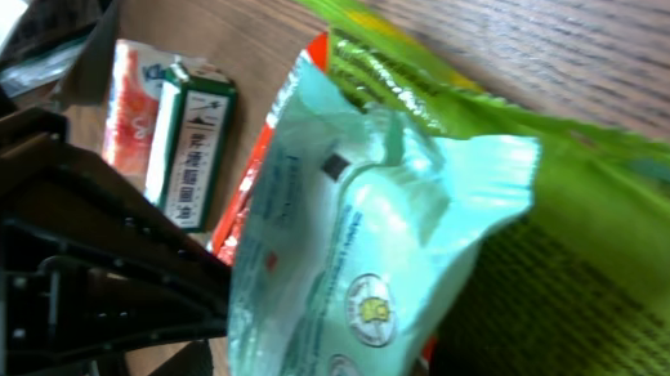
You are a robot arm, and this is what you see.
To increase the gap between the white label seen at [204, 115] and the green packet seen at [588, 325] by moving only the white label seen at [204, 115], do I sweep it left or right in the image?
left

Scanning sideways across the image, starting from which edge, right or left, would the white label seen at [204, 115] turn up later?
right

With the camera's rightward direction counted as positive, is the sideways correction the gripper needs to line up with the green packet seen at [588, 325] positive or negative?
positive

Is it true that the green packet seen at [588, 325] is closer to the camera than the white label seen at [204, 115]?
yes

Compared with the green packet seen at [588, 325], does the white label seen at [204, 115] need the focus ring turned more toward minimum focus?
no

